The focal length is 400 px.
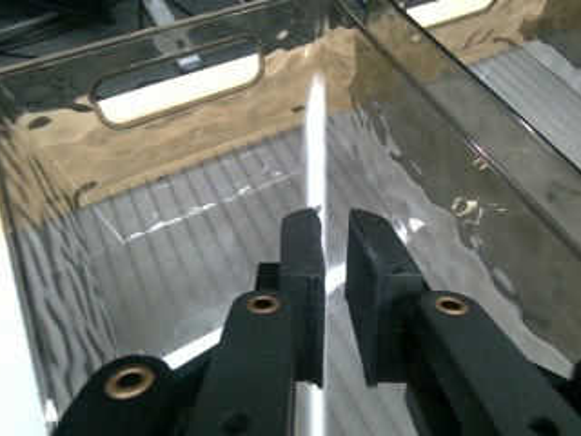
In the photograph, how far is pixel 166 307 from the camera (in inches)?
7.20

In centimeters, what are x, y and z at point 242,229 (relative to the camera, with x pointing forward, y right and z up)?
(20.4, -2.5, -0.6)

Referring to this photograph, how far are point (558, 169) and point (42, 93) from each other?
20.6 centimetres

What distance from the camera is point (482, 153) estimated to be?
141 millimetres

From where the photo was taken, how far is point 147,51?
0.567ft

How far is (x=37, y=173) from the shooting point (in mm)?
167

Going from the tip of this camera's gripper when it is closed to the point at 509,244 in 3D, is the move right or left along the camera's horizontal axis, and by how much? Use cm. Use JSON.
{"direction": "right", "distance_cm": 7.1}

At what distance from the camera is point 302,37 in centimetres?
20.1

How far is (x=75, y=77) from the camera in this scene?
0.549 ft

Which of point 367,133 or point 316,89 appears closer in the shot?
point 367,133

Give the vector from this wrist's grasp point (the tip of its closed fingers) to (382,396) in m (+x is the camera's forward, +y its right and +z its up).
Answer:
(0.053, 0.027, -0.069)

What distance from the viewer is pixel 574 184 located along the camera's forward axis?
0.455 feet

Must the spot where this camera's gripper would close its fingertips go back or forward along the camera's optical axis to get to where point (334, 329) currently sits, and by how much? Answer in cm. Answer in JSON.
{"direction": "forward", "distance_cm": 6.7}

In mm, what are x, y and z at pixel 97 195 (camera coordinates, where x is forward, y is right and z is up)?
(210, -102, 12)

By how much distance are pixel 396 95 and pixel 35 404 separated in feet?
0.652

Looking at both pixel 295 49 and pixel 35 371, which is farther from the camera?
pixel 295 49

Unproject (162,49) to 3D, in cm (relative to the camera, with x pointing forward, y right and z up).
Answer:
(17.5, -5.7, 7.4)

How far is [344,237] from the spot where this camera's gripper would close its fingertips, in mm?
92

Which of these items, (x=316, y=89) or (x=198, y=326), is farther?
(x=316, y=89)

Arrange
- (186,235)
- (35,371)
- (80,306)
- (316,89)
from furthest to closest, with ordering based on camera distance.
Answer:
(316,89) > (186,235) > (80,306) > (35,371)

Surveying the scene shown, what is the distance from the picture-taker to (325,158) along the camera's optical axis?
22.8 cm

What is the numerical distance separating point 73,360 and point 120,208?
104 millimetres

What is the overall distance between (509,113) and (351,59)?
7.8cm

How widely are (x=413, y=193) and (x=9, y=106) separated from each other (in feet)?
0.582

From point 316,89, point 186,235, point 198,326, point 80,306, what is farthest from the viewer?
point 316,89

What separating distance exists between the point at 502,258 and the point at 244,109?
5.96 inches

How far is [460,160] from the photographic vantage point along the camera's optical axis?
5.95 inches
